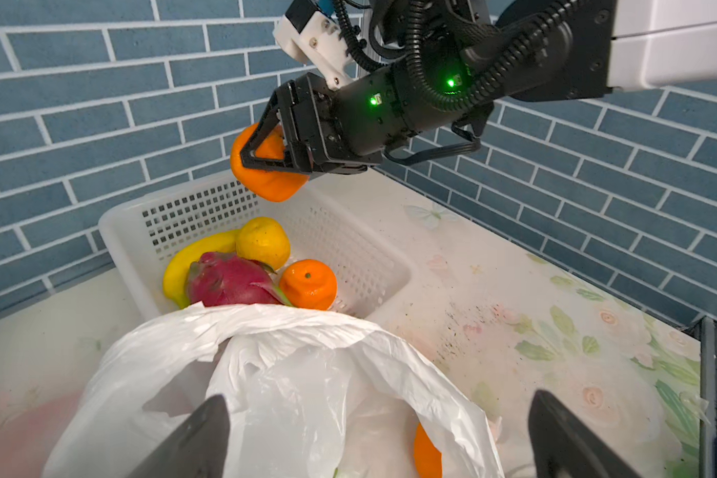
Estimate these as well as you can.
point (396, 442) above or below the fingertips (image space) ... below
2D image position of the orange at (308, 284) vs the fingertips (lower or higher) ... higher
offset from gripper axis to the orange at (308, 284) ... left: 8.4 centimetres / down: 19.9 centimetres
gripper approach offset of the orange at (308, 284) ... 30.5 centimetres
